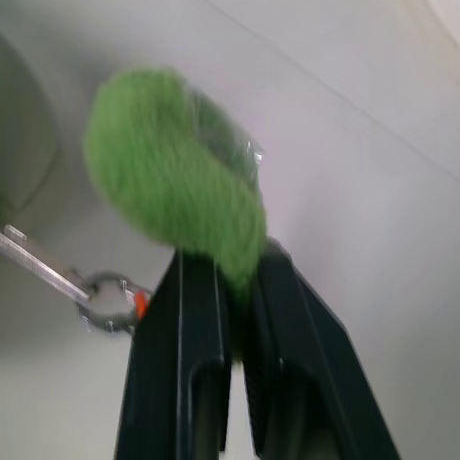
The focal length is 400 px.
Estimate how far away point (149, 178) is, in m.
0.068
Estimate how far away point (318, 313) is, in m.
0.065
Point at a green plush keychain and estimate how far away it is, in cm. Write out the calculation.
Location: (173, 185)
Endpoints: (125, 217), (216, 157)
Size in the image = √((216 − 125)² + (217 − 157)²) = 109 px
Actual size ≈ 2.0 cm
Depth = focal length × actual size ÷ size in the image = 400 × 2.0 ÷ 109 = 7.3 cm
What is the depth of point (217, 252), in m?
0.069
